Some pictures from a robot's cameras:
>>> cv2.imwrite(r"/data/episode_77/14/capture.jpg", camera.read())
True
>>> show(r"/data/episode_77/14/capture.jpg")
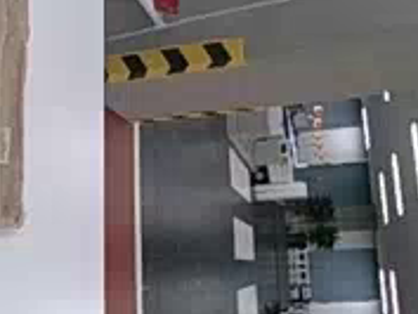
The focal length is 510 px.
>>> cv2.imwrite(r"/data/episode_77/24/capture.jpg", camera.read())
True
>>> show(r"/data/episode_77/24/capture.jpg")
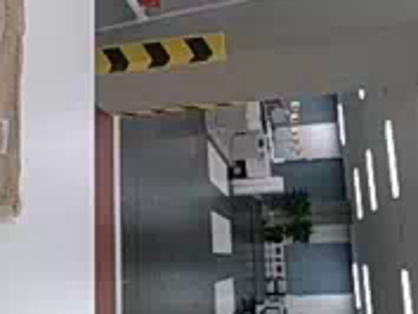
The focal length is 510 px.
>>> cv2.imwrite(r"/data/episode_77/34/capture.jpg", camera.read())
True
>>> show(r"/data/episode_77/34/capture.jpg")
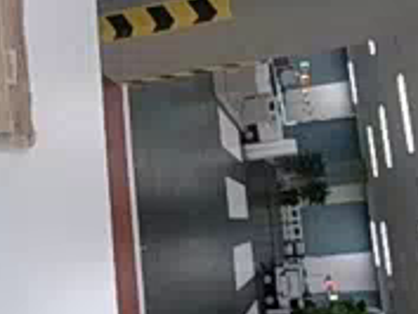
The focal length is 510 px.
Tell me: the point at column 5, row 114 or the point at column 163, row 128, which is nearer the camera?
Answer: The point at column 5, row 114.
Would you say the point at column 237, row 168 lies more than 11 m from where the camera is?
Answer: No.
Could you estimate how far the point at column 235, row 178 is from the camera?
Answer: Roughly 7.59 m.
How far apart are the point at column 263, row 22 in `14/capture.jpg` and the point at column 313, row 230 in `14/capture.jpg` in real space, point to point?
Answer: Roughly 13.03 m.
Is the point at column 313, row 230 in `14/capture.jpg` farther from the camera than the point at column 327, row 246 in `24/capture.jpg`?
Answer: Yes.
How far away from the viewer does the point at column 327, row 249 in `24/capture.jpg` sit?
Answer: Roughly 12.56 m.
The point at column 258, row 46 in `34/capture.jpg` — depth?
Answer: Roughly 2.64 m.
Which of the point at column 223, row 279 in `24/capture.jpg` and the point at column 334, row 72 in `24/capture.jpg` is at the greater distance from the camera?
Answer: The point at column 223, row 279 in `24/capture.jpg`.
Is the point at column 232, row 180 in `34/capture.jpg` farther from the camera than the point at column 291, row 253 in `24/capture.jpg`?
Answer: No.
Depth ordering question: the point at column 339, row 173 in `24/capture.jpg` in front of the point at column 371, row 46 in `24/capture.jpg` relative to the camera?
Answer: No.
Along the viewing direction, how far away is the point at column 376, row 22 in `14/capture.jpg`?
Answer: Roughly 2.08 m.
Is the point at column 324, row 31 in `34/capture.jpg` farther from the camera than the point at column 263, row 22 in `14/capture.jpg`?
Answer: Yes.
